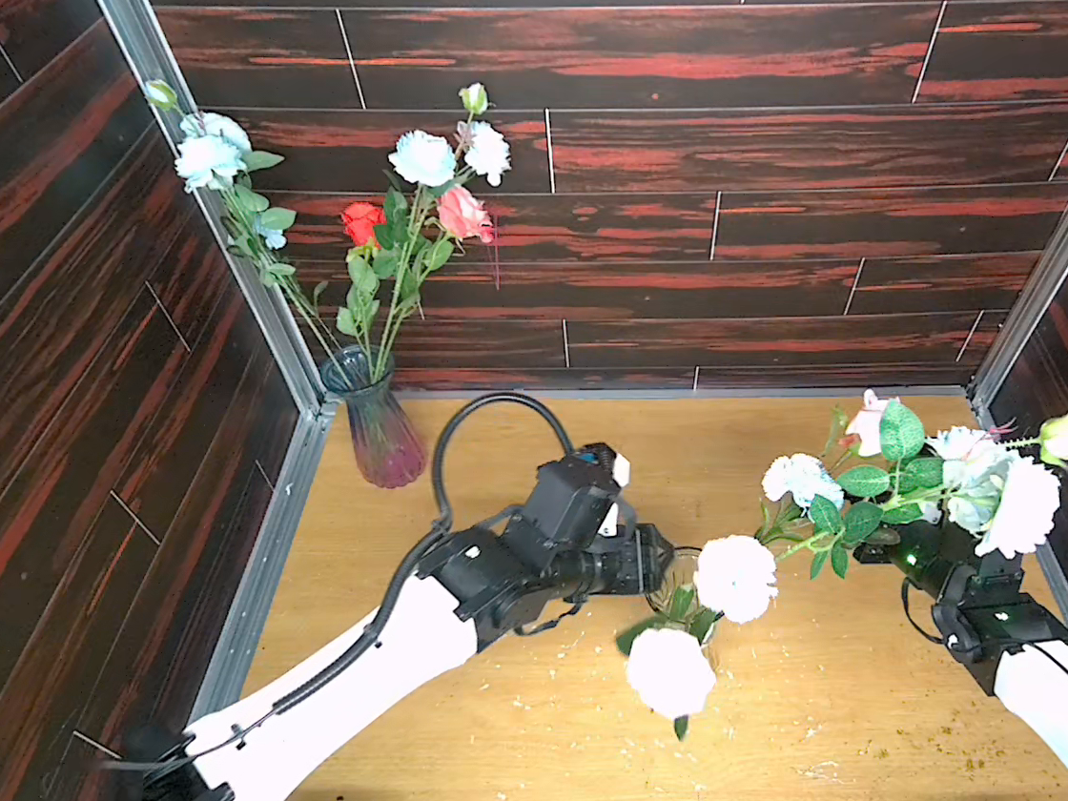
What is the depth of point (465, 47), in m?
0.810
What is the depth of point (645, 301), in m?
1.100
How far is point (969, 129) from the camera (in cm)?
88.9
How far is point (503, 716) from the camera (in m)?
0.878
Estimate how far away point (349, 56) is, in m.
0.820
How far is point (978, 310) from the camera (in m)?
1.127
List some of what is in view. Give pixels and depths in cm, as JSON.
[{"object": "red pink white rose bouquet", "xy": [431, 205], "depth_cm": 85.8}, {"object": "white flower spray", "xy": [213, 151], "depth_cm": 80.7}]
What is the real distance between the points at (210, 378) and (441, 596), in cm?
65.7
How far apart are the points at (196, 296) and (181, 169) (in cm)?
18.0
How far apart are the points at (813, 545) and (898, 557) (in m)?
0.126
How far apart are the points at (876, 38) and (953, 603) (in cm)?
63.9
